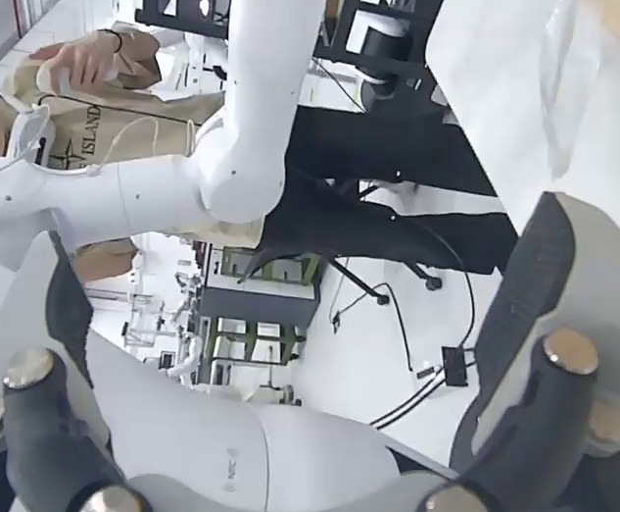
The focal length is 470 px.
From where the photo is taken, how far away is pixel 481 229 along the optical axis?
3.680 ft

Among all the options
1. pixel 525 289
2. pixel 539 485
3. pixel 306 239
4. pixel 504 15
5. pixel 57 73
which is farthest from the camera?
pixel 306 239

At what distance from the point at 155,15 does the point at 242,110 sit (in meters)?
0.42

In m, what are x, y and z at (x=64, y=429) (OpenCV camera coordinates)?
(-0.037, 0.026, 0.076)

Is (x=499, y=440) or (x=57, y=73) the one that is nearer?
(x=499, y=440)

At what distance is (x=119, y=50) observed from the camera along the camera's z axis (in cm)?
85.7

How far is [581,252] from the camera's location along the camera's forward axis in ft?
0.28

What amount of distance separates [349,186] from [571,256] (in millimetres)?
1069

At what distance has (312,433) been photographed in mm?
545

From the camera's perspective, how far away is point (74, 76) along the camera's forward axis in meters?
0.78

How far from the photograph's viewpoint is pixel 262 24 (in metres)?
0.39

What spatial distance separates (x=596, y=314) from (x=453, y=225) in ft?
3.59

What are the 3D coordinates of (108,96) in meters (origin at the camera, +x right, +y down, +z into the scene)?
(-0.420, -0.316, 0.932)

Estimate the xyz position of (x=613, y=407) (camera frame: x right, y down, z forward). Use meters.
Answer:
(0.050, 0.025, 0.081)

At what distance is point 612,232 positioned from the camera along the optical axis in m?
0.09

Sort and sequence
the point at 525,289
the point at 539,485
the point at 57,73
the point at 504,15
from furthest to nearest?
the point at 57,73
the point at 504,15
the point at 525,289
the point at 539,485

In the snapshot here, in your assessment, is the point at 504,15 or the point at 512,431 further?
the point at 504,15

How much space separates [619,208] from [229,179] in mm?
382

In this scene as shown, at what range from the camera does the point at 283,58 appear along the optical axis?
16.66 inches

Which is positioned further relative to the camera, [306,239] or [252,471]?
[306,239]

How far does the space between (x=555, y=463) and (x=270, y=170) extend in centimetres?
49.4

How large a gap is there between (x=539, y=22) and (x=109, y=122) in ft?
2.67

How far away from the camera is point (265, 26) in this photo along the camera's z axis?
0.39 m
